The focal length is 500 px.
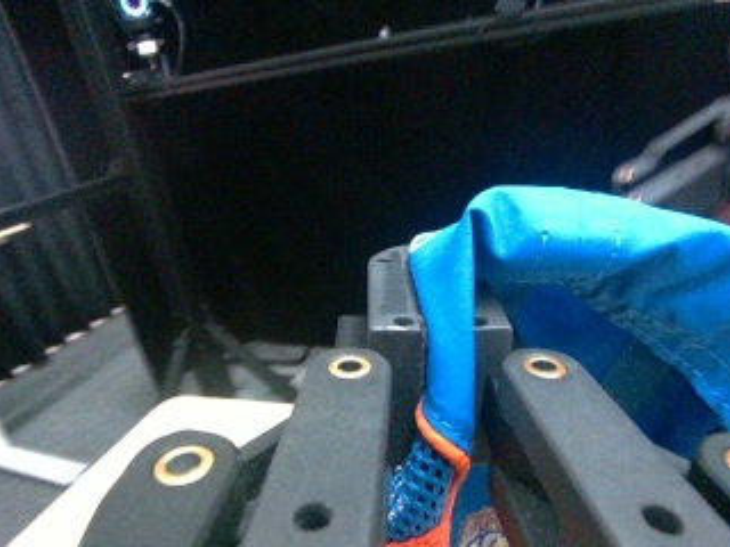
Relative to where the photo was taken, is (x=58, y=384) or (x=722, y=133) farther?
(x=58, y=384)

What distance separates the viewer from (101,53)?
2.902 feet

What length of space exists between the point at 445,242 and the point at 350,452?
0.138ft

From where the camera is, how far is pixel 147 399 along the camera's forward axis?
1.74m

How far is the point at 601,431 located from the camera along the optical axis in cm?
6.1

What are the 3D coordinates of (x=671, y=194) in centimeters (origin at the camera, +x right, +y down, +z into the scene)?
(11.4, -2.9, 18.1)

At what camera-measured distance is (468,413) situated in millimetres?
79

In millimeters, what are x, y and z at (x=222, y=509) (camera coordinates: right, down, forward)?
(-15, 25, 53)

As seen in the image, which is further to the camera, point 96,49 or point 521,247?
point 96,49

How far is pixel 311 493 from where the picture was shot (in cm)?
5.2

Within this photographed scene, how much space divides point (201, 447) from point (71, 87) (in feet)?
4.42

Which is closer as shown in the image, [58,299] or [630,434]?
[630,434]

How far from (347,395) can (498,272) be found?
3.6 centimetres

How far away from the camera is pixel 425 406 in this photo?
0.266 ft

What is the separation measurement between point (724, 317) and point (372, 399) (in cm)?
7.1

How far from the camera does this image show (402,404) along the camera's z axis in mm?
82

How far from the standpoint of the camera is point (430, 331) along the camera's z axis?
83 mm

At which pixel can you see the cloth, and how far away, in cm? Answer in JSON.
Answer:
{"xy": [617, 283], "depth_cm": 9.2}
